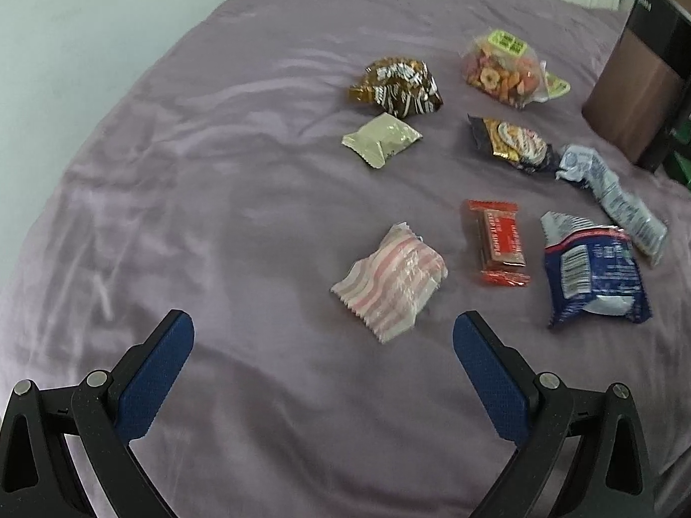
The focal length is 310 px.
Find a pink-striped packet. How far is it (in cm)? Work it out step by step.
Location: (388, 282)
Opposite edges: (368, 256), (422, 310)
Apparent size = sqrt((422 - 368)^2 + (310 - 256)^2) = 76 px
Physical size ≈ 4.0 cm
Distance = focal length * physical size / apparent size = 310 * 4.0 / 76 = 16.3 cm
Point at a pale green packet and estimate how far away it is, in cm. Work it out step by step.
Location: (382, 138)
Opposite edges: (368, 121), (393, 155)
Apparent size = sqrt((393 - 368)^2 + (155 - 121)^2) = 42 px
Physical size ≈ 3.0 cm
Distance = focal length * physical size / apparent size = 310 * 3.0 / 42 = 22.1 cm
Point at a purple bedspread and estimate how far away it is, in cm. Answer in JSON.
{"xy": [218, 196], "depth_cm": 20.7}
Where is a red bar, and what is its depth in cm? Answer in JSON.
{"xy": [499, 241], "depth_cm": 16.5}
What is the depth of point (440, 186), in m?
0.201
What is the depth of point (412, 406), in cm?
12.5
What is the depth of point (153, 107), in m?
0.312
